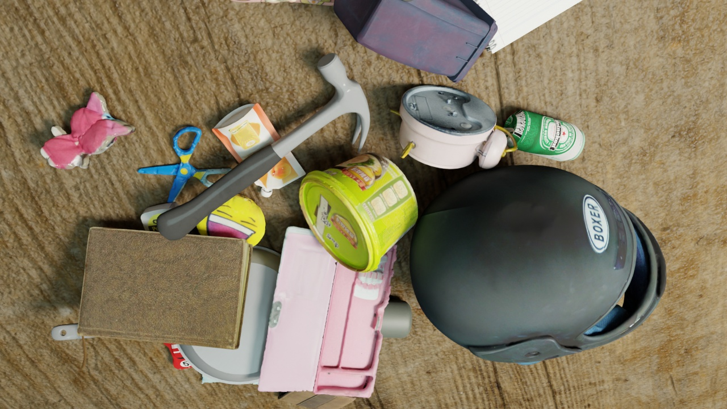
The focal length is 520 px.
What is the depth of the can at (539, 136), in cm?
70.1
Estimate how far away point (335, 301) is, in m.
0.729
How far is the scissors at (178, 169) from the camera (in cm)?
69.0
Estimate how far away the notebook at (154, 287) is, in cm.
69.0
